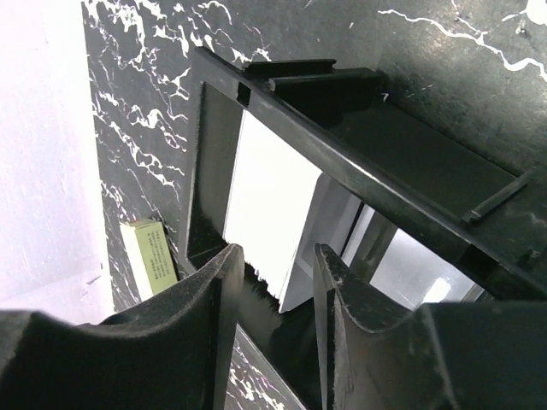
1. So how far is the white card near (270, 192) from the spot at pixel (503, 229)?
9.4 cm.
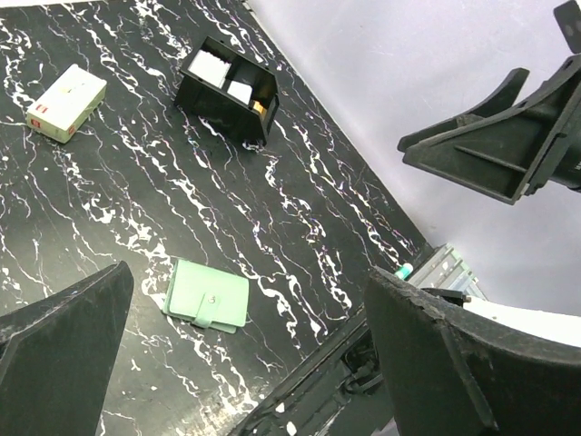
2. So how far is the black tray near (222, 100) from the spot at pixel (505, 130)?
44.6 cm.
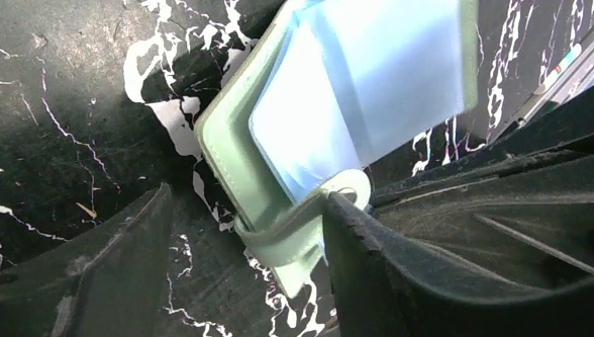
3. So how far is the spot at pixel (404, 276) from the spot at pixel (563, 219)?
10.5 cm.
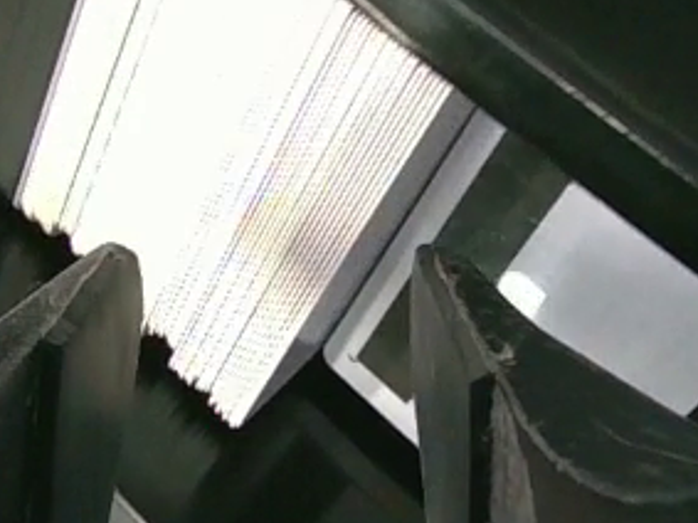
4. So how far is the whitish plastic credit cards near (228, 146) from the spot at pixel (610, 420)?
9.2 cm.
